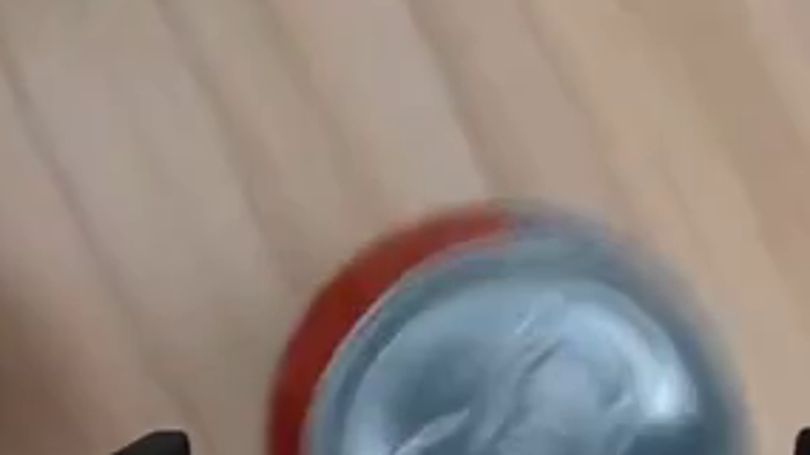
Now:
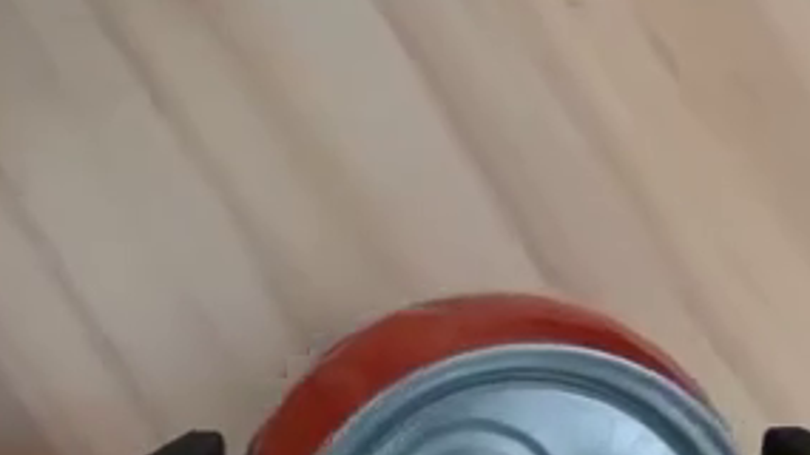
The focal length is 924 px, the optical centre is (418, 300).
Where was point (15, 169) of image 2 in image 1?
[12, 36]
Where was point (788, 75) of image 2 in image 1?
[739, 34]
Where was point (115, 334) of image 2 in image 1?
[91, 201]
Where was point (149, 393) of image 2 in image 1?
[118, 261]
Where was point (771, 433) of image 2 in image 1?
on the gripper
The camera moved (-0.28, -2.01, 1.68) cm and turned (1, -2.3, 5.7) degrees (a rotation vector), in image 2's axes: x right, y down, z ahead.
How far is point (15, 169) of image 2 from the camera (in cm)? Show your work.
Same point in image 1: (12, 36)
Lens distortion: small
Without the rotation = (12, 36) rotated by (-1, 2.3, -5.7) degrees = (34, 96)
Parallax in y = 96 − 169 = -73 px
Pixels from centre = 96 − 300 = -204 px
Depth = (focal length × move down − pixels from centre × move ahead) ÷ parallax = (924 × (-2.01) − (-204) × 1.68) ÷ (-73) = (-1857.24 − (-342.72)) ÷ (-73) = -1514.52 ÷ (-73) = 20.7 cm
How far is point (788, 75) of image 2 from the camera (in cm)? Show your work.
Same point in image 1: (739, 34)
Lens distortion: small
Without the rotation = (739, 34) rotated by (-1, 2.3, -5.7) degrees = (752, 15)
Parallax in y = 15 − 75 = -60 px
Pixels from centre = 15 − 300 = -285 px
Depth = (focal length × move down − pixels from centre × move ahead) ÷ parallax = (924 × (-2.01) − (-285) × 1.68) ÷ (-60) = (-1857.24 − (-478.8)) ÷ (-60) = -1378.44 ÷ (-60) = 23.0 cm
